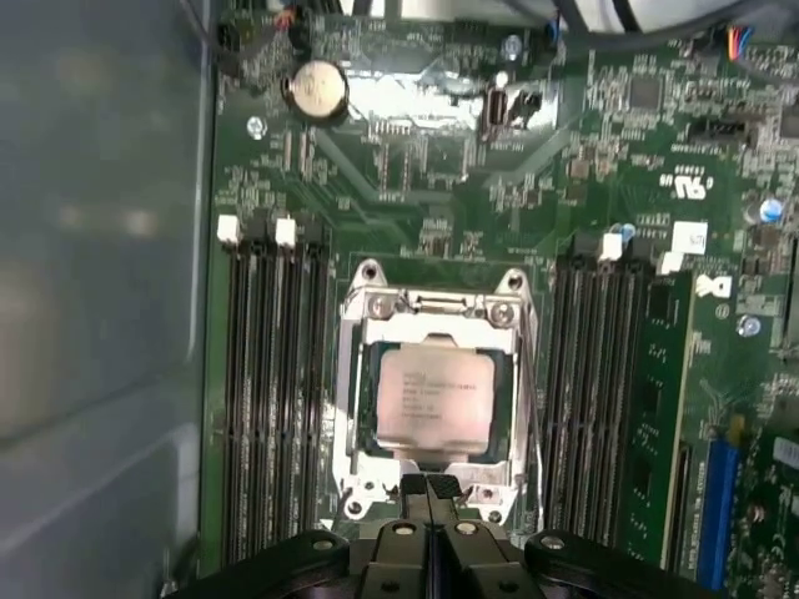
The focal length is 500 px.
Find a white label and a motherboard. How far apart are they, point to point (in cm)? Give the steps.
White label: at (689, 236), depth ≈ 19.3 cm
Motherboard: at (503, 250), depth ≈ 19.4 cm
Difference across the image ≈ 7.4 cm
Depth difference = 19.4 − 19.3 = 0.1 cm
Distance = √(difference across the image² + depth difference²) = √(7.4² + 0.1²) = 7.4 cm
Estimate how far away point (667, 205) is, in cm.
19.2
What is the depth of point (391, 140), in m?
0.192
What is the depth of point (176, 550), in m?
0.196
